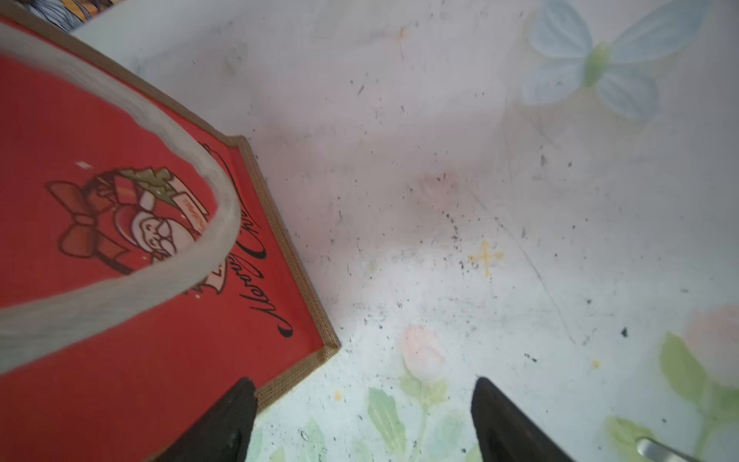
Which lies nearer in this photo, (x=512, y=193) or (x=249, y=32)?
(x=512, y=193)

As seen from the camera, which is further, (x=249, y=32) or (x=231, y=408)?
(x=249, y=32)

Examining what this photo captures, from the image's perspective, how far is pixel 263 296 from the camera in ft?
0.685

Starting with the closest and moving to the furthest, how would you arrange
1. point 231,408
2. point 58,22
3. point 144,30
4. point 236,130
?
1. point 231,408
2. point 236,130
3. point 144,30
4. point 58,22

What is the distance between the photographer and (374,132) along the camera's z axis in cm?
25.2

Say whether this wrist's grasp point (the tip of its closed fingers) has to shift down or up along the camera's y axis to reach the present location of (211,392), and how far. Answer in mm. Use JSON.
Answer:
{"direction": "down", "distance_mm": 27}

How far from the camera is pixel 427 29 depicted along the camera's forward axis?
0.243m

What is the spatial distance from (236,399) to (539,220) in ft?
0.714

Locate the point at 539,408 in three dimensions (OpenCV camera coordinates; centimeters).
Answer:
(12.9, 11.4, 18.7)

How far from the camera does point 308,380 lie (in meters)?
0.251

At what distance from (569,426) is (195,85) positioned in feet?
1.688

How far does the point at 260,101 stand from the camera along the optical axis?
0.306 meters

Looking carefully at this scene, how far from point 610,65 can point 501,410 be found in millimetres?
246

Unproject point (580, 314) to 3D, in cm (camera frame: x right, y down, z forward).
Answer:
(15.5, 4.9, 18.3)

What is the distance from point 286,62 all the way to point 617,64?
30.3 centimetres

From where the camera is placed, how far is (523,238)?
0.656 feet

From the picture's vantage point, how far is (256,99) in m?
0.308

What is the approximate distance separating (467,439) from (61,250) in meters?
0.274

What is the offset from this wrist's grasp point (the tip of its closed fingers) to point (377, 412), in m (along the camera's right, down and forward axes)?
(0.012, 0.090, 0.131)

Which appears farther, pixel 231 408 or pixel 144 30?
pixel 144 30

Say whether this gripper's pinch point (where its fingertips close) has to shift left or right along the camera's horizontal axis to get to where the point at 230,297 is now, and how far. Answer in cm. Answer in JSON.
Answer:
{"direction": "left", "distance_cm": 9.3}

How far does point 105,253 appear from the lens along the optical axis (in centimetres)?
13.1

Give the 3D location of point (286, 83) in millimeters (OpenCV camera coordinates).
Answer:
(-87, -167, 295)

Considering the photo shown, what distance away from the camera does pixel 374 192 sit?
0.806 feet

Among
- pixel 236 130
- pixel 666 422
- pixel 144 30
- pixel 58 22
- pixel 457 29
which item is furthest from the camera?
pixel 58 22

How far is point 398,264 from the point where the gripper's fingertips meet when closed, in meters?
0.143

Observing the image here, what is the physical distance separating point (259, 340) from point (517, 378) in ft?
0.631
